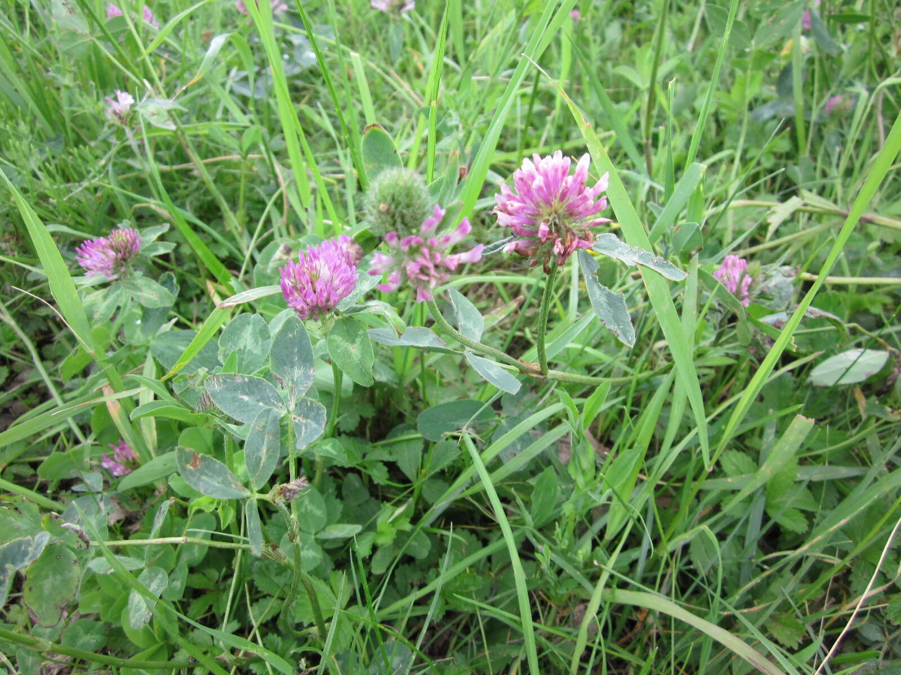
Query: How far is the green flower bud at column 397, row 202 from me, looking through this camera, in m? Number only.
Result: 0.168
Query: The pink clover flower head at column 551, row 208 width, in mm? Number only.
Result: 30
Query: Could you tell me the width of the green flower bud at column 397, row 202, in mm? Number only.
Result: 16
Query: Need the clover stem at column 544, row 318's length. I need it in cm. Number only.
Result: 3.0
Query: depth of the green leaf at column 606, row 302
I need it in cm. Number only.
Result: 19.9
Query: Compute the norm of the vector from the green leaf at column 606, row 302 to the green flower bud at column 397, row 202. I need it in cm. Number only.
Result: 6.4
